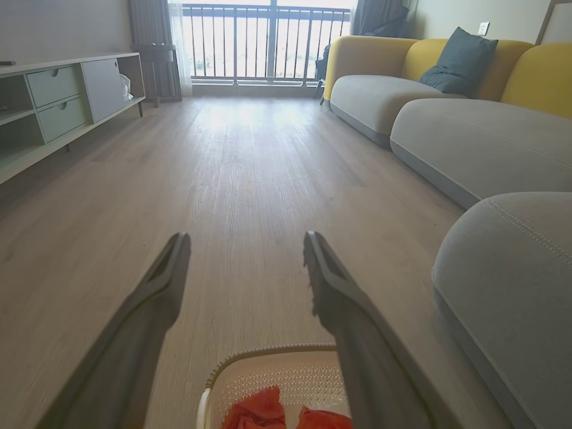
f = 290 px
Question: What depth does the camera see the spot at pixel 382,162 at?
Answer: Approx. 1.71 meters

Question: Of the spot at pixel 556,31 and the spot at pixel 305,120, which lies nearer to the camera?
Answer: The spot at pixel 556,31

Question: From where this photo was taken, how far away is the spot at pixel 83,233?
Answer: Approx. 0.94 meters

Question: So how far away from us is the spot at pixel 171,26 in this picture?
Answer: Approx. 2.80 meters

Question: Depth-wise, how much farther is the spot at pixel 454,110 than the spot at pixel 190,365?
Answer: Approx. 0.75 meters

